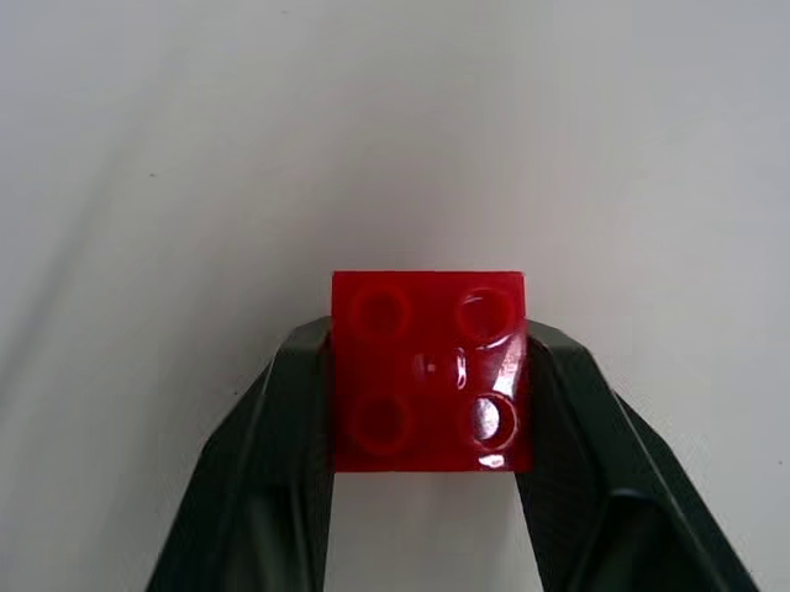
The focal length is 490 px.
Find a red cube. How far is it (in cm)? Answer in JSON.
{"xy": [427, 369], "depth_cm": 7.7}
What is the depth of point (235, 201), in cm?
12.9
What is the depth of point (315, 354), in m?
0.07
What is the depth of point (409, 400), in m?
0.08
